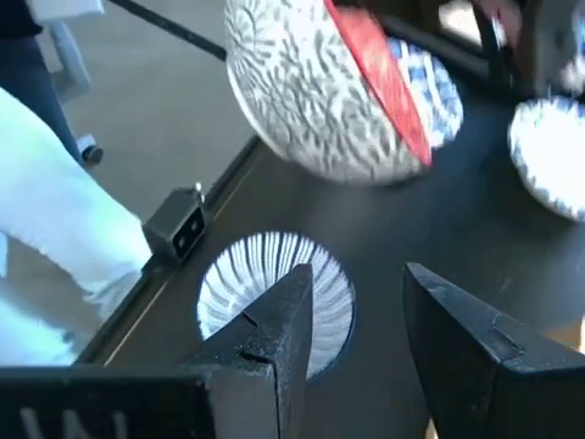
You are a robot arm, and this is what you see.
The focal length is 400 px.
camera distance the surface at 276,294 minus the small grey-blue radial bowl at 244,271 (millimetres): -232
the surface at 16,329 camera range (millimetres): 678
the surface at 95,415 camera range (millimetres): 37
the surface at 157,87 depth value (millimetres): 1500
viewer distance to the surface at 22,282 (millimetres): 1016
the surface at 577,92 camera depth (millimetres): 509
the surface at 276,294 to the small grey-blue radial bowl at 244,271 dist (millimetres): 235
